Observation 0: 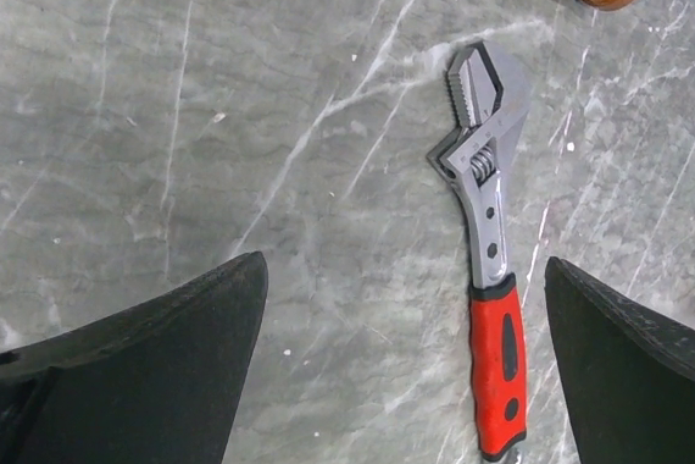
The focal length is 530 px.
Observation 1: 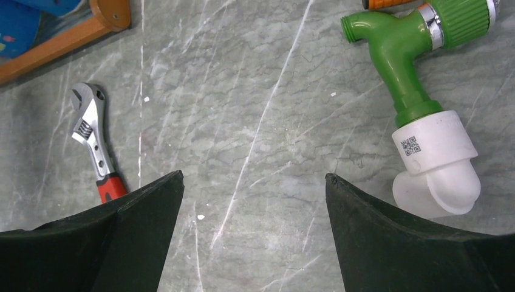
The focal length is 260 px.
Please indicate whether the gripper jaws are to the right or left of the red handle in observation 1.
right
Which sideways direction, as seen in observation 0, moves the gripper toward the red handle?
right
